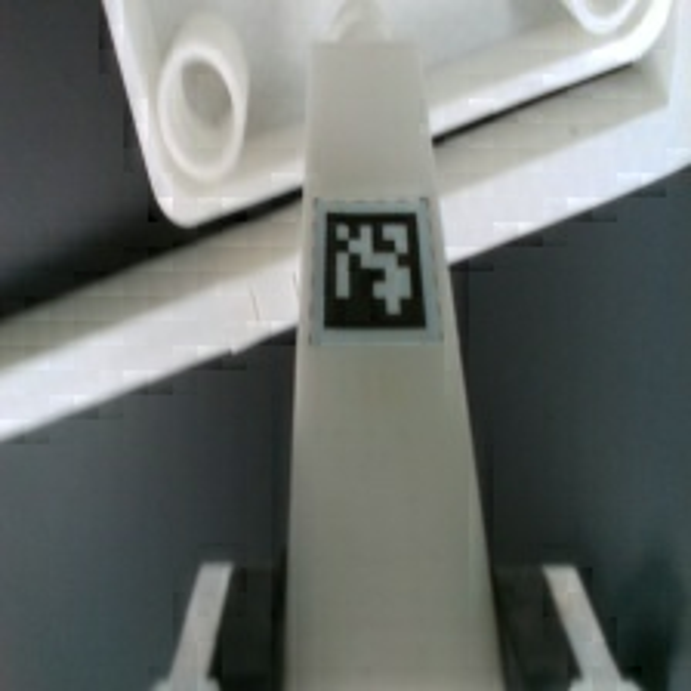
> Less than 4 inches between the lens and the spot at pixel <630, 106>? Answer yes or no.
No.
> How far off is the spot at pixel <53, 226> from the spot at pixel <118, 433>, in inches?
3 inches.
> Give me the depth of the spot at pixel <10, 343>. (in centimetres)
24 centimetres.
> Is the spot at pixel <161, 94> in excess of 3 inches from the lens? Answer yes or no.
Yes.
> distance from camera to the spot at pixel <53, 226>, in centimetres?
24 centimetres.
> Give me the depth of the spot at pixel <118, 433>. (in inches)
11 inches.
